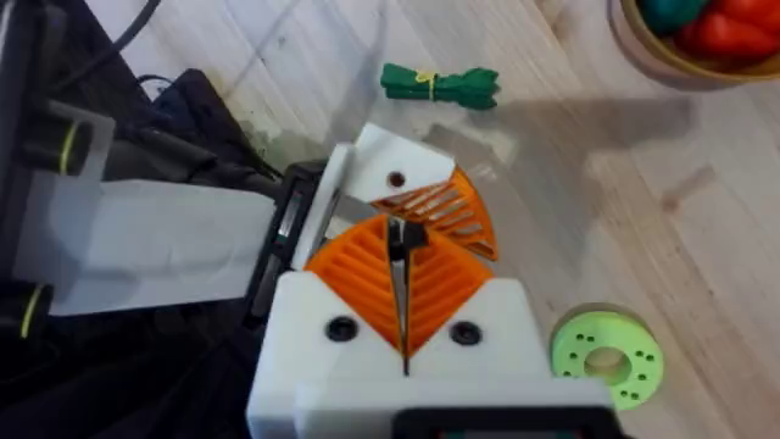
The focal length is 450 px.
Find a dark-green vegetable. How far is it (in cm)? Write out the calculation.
Location: (439, 83)
Endpoints: (380, 84), (498, 89)
Size in pixels = √((498 - 380)² + (89 - 84)²) = 118 px
Actual size ≈ 9.9 cm
Distance = focal length · actual size / size in pixels = 450 · 9.9 / 118 = 37.8 cm
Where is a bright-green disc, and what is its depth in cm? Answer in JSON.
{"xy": [606, 357], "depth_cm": 39.5}
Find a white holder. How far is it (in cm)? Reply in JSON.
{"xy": [372, 160], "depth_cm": 23.3}
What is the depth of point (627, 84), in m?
0.355
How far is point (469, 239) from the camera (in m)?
0.243
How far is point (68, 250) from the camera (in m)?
0.166
